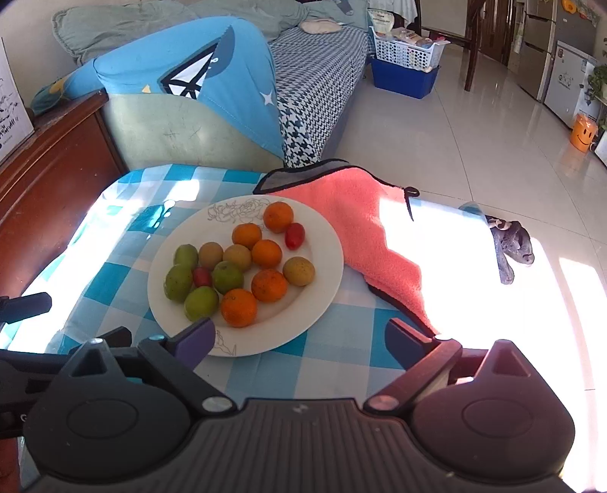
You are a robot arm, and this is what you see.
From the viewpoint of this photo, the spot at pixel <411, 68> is 1.252 m away.
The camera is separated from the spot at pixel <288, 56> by 0.769 m.
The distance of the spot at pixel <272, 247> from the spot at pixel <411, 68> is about 1.580 m.
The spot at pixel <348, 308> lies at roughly 0.254 m from the camera.
